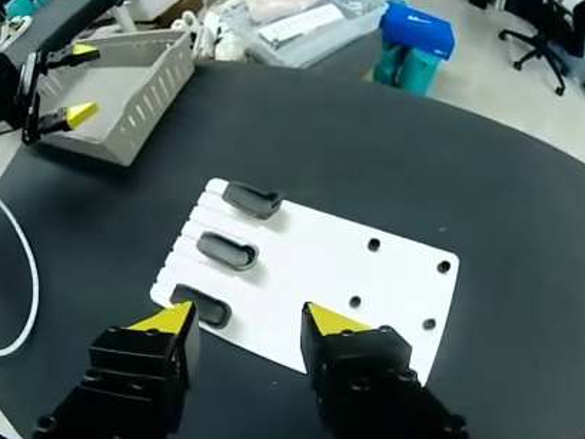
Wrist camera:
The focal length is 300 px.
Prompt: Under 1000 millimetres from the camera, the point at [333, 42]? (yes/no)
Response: yes

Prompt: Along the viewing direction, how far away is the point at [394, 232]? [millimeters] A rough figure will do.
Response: roughly 316 millimetres

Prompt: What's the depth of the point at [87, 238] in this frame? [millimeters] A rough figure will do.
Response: roughly 337 millimetres

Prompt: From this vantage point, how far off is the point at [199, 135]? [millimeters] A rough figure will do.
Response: roughly 392 millimetres

